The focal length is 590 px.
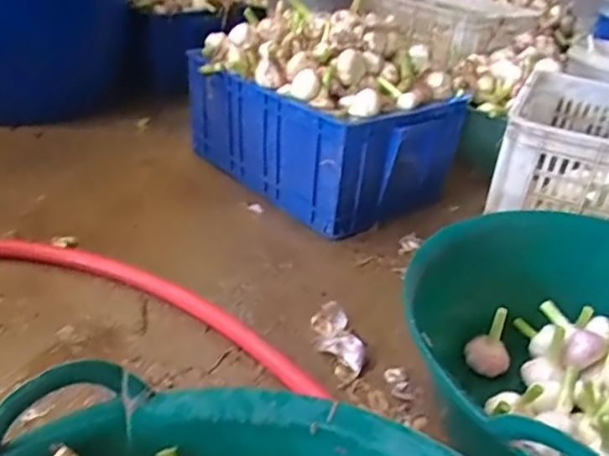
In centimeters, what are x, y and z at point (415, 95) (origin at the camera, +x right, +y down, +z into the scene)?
(20.7, -24.6, 110.6)

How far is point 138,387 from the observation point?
0.505 m

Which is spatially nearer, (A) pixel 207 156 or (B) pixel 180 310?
(B) pixel 180 310

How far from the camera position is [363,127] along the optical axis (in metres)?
1.049

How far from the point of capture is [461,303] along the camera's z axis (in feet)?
2.928

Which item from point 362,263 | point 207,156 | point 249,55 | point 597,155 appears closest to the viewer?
point 597,155

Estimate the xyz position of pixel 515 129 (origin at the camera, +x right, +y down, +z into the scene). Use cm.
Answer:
(33.0, -15.4, 92.9)

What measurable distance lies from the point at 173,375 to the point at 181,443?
0.940 ft

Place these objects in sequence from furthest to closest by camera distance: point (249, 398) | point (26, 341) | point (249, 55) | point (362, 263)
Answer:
point (249, 55) → point (362, 263) → point (26, 341) → point (249, 398)

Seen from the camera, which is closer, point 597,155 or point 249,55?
point 597,155

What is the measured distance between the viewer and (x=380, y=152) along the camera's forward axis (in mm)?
1120

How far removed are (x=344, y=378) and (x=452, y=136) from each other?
0.688m

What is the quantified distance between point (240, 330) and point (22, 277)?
1.117 feet

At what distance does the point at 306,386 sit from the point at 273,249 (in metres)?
0.371

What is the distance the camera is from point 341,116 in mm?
1031

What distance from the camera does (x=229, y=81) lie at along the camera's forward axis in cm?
120.8

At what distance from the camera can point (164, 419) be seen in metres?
0.507

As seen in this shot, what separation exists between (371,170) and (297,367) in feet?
1.550

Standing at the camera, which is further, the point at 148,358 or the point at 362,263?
the point at 362,263

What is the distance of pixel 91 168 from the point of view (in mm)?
1406

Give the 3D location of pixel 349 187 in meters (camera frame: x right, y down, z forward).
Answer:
(0.085, -0.077, 1.120)

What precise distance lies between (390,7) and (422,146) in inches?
40.46

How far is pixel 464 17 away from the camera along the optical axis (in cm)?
178.0
